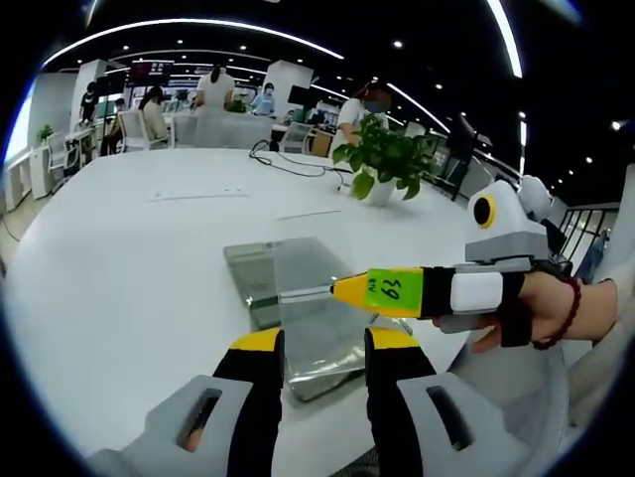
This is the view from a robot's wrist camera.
> Which object has the greater depth, the spot at x=168, y=366 or the spot at x=378, y=286?
the spot at x=168, y=366
> What's the as-the-crow-flies distance from the spot at x=269, y=66 to the spot at x=404, y=104? Spell it out.
three thousand nine hundred twenty millimetres
> what is distance of the spot at x=271, y=273 to the camera
Spell it out.
two hundred seventy-six millimetres
> Please verify whether the lens is less than 2000 millimetres from the spot at x=321, y=108.
no
> So how far away from us is the spot at x=269, y=66 in this picture? Spell it out.
four thousand two hundred thirty-one millimetres
> Between the spot at x=321, y=108 and the spot at x=237, y=293, what's the distance? Spell it out.
six thousand one hundred thirty-two millimetres
> Is the spot at x=237, y=293 set back farther from the camera than the spot at x=404, y=104?
no
> Estimate the true distance between the spot at x=271, y=273 and the spot at x=378, y=286. Spell it out.
one hundred ninety-eight millimetres
